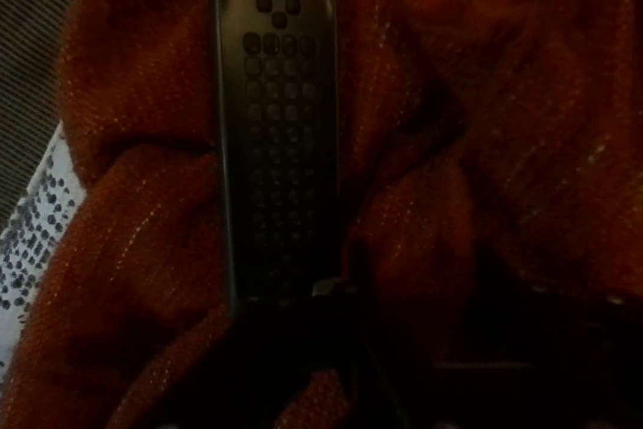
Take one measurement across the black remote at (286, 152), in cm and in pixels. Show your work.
True size: about 4.3 cm
Endpoints: (220, 155), (337, 151)
Size in the image = sqrt((337 - 220)^2 + (155 - 151)^2) = 117 px
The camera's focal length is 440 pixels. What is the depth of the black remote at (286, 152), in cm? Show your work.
Depth = focal length * true size / size in the image = 440 * 4.3 / 117 = 16.2 cm
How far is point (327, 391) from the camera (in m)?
0.17
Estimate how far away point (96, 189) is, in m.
0.18
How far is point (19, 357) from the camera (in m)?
0.21
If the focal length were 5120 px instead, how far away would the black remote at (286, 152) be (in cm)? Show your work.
Depth = focal length * true size / size in the image = 5120 * 4.3 / 117 = 188.2 cm
